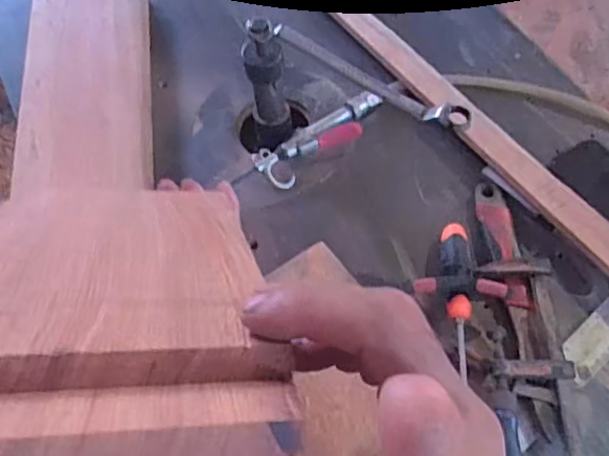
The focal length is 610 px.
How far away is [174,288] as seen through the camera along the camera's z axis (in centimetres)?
26.4

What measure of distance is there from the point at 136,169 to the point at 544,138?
50.1 cm

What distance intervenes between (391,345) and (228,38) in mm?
747

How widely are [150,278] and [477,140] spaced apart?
22.55 inches

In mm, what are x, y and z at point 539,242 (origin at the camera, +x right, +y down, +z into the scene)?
(267, 16, 693)

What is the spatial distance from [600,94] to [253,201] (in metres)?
1.402

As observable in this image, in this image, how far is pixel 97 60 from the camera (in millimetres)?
823

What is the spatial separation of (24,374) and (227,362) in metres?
0.065

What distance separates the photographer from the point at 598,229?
65.2 cm

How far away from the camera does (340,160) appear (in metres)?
0.760

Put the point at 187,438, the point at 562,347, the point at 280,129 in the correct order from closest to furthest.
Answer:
1. the point at 187,438
2. the point at 562,347
3. the point at 280,129

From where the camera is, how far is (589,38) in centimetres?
184.1

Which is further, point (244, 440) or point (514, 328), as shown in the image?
point (514, 328)

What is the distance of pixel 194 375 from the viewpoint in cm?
20.8

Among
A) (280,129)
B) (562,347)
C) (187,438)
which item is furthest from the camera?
(280,129)

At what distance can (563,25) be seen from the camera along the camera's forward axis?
6.164ft

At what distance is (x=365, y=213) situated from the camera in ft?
2.375

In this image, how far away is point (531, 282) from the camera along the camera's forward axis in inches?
25.42

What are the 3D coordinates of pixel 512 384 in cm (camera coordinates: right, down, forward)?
(20.2, 15.2, 59.4)

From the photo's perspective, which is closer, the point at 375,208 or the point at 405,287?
the point at 405,287

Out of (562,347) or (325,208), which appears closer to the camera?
(562,347)

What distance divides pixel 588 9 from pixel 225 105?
153.3 centimetres

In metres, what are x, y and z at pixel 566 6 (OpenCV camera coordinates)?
(0.814, -0.687, 1.898)
